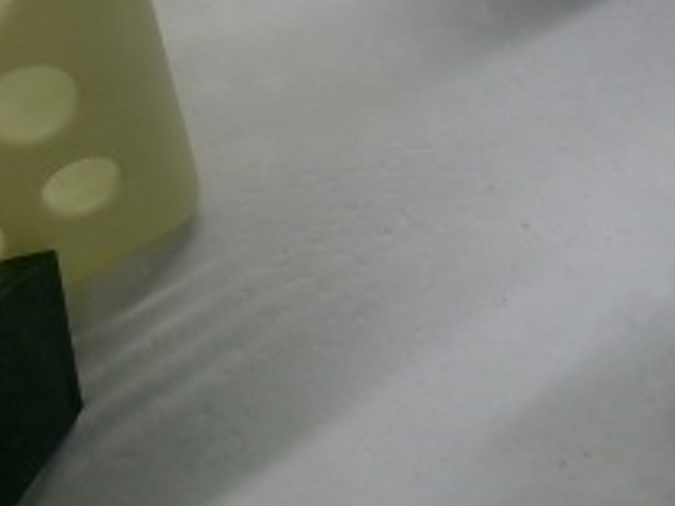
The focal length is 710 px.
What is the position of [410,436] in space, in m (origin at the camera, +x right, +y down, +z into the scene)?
(0.010, 0.025, 0.093)

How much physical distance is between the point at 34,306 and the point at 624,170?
0.288 ft

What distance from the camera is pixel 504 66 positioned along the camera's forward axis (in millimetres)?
122

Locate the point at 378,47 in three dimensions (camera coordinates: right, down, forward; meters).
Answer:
(0.007, -0.035, 0.124)

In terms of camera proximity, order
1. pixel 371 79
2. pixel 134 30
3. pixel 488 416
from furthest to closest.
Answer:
pixel 371 79 → pixel 488 416 → pixel 134 30

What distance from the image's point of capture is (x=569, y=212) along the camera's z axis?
0.355 feet

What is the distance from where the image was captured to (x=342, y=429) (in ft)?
0.31

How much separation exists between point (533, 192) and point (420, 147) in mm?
19

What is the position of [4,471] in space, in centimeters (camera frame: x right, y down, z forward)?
(-3.5, 2.3, 7.4)

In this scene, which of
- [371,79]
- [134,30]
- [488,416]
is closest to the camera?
[134,30]

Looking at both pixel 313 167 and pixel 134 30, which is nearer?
pixel 134 30

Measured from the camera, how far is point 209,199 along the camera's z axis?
111 mm

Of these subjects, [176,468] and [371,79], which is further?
[371,79]

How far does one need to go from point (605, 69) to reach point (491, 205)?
0.115 feet

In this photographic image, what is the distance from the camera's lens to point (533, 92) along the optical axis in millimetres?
119

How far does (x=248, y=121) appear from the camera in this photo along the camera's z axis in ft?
0.39

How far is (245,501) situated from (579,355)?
0.164 ft

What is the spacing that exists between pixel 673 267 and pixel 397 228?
42 millimetres

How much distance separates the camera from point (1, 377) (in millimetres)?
74

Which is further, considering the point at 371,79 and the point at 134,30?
the point at 371,79

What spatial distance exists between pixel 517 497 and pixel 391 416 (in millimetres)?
20

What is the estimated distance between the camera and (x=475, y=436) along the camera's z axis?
0.09 m

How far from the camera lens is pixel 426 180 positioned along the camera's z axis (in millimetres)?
112
